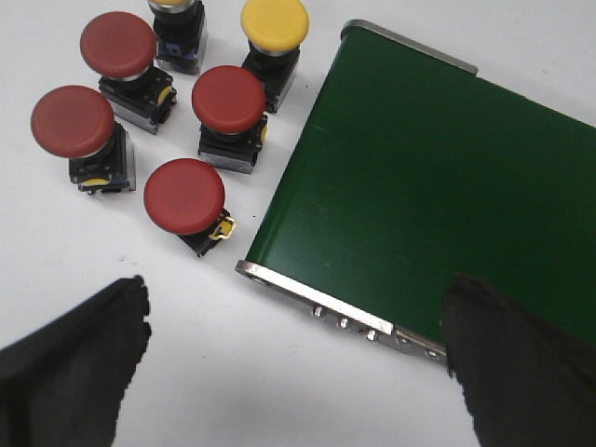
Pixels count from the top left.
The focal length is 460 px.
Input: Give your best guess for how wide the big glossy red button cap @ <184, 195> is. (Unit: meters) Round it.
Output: It measures about 0.04 m.
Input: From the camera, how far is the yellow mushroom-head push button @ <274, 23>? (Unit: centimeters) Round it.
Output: Looks like 25 cm.
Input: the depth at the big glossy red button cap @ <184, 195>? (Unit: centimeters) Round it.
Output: It's roughly 22 cm from the lens.
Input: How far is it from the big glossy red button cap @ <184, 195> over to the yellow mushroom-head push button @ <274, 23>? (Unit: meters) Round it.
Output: I get 0.11 m.
